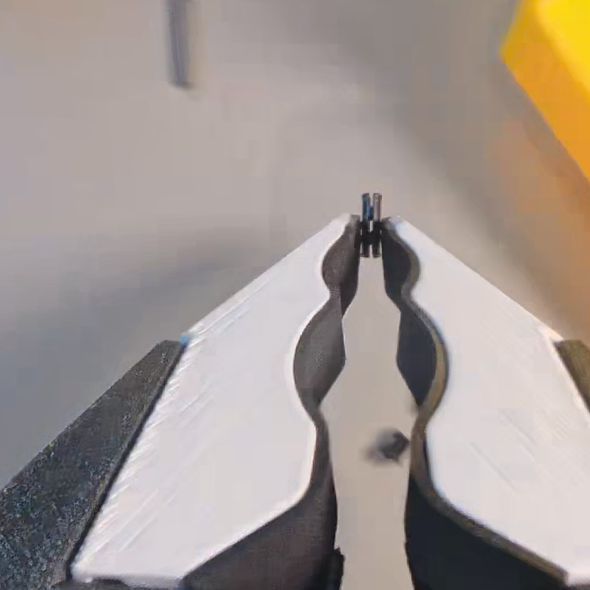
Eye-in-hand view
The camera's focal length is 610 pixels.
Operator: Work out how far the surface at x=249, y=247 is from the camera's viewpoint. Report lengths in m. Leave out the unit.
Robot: 0.187
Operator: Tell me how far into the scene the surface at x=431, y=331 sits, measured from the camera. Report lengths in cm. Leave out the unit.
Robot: 9.7
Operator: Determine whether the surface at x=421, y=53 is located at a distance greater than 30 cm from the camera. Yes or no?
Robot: no
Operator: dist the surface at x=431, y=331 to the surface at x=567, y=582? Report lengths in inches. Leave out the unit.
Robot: 1.7
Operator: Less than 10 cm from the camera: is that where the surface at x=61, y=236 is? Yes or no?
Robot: no
